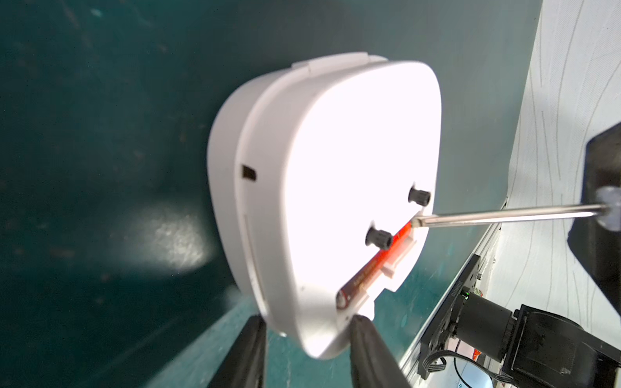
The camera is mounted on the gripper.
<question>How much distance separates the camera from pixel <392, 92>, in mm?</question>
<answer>85 millimeters</answer>
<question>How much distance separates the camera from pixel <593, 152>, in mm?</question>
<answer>107 millimeters</answer>
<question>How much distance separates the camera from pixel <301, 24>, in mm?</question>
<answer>92 millimeters</answer>
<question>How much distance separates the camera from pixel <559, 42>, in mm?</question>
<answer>415 millimeters</answer>
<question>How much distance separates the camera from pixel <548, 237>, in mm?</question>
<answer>533 millimeters</answer>
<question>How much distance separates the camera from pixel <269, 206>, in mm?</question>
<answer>66 millimeters</answer>
